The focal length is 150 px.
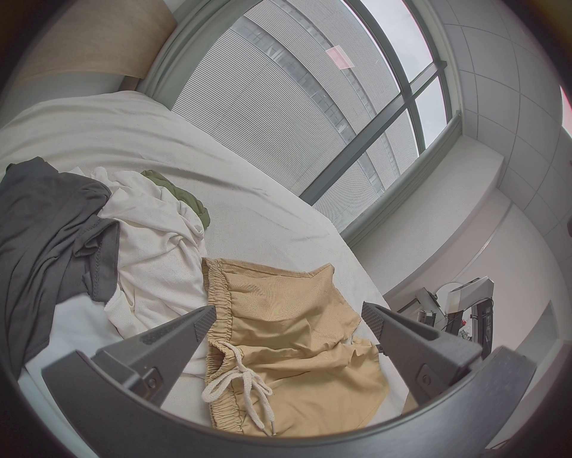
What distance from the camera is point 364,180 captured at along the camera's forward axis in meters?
1.555

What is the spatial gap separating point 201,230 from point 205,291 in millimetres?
108

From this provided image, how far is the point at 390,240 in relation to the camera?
1.786 m

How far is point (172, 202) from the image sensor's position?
0.722 ft

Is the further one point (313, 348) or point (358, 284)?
point (358, 284)

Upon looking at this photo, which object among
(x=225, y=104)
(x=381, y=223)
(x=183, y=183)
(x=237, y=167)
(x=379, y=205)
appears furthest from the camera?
(x=381, y=223)

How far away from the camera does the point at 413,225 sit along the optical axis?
1.645 metres

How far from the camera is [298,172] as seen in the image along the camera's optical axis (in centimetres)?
138.2

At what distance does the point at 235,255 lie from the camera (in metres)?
0.307

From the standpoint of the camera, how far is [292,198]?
108.1 centimetres

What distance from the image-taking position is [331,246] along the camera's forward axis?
2.860 ft

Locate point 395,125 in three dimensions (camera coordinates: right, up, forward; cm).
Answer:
(115.3, 108.9, 121.2)

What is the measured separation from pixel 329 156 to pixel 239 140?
2.740 ft

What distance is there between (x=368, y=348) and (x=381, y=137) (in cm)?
173.2

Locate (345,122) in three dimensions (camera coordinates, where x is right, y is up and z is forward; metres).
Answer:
(0.535, 0.955, 1.169)

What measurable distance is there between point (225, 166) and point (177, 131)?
0.893 ft

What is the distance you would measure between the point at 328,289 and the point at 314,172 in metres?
1.299

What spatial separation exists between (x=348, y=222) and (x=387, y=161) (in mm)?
882

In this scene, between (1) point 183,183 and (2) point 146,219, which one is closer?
(2) point 146,219

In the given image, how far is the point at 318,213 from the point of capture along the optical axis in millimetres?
1422

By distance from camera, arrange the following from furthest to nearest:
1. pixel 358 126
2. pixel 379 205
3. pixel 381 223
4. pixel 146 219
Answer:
pixel 381 223 > pixel 379 205 > pixel 358 126 > pixel 146 219

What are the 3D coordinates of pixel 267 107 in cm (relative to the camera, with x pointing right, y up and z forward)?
(-13.0, 87.1, 93.3)

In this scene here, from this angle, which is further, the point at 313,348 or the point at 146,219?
the point at 313,348
